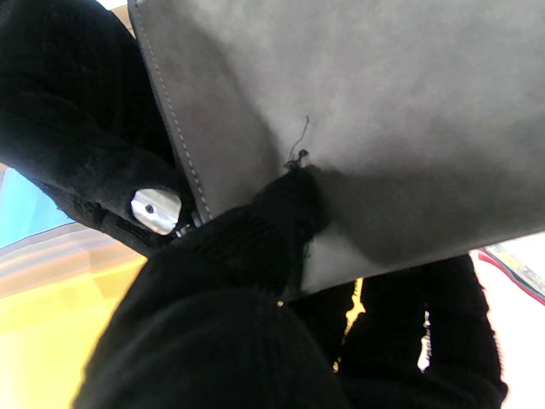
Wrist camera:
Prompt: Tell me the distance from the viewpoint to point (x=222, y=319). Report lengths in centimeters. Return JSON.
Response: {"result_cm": 5.5}

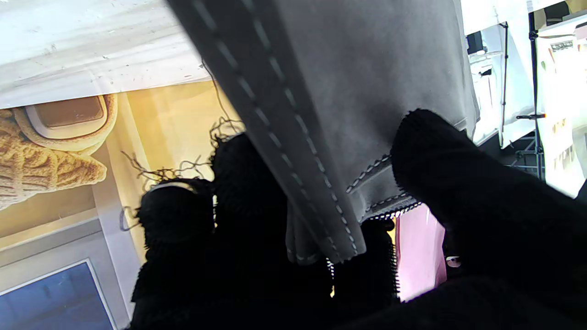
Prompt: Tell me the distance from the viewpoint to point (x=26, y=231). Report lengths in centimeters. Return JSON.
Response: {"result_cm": 36.1}

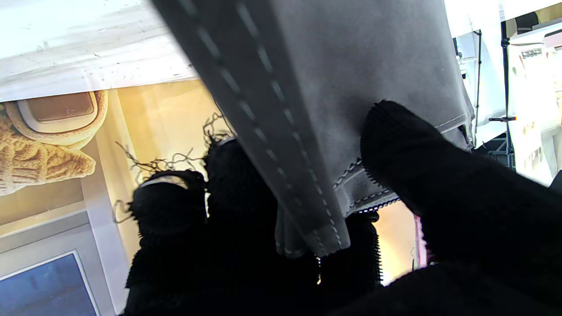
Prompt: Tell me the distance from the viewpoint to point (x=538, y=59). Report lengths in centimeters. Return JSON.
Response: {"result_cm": 120.8}

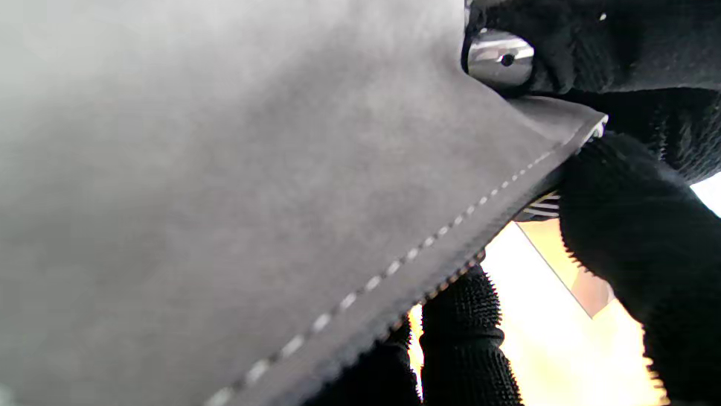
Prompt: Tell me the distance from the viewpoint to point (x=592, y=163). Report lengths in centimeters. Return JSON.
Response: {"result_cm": 7.7}

